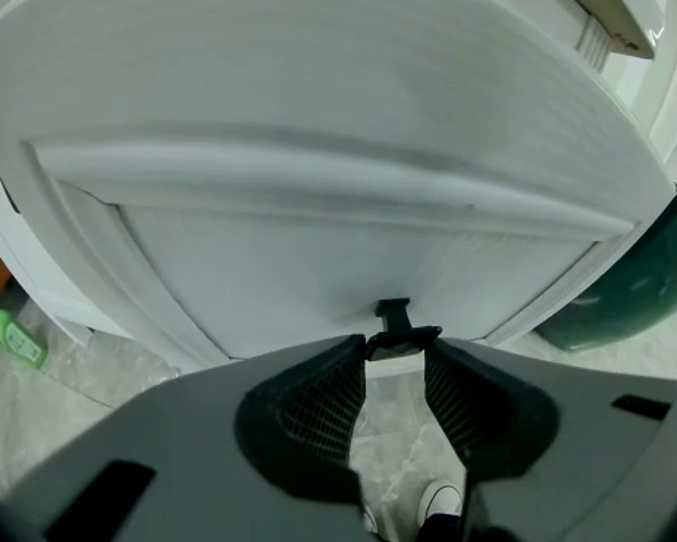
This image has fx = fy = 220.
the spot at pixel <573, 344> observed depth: 52.6cm.
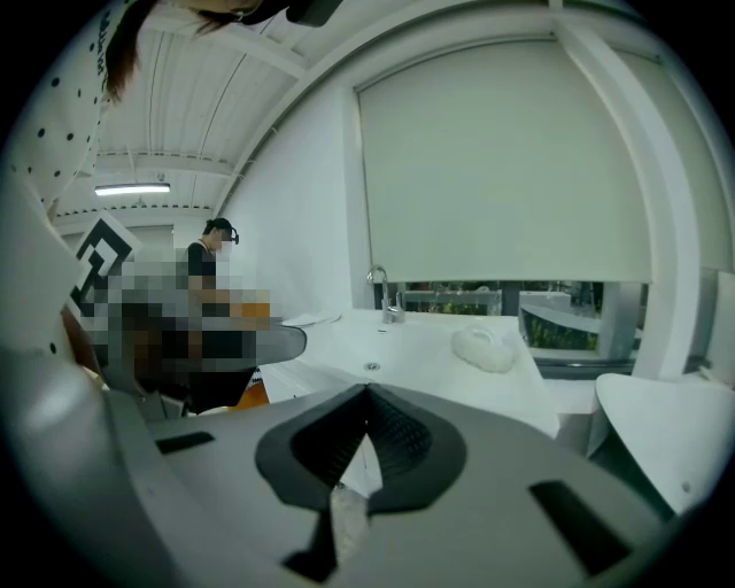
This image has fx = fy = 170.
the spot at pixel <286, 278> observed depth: 131.0cm.
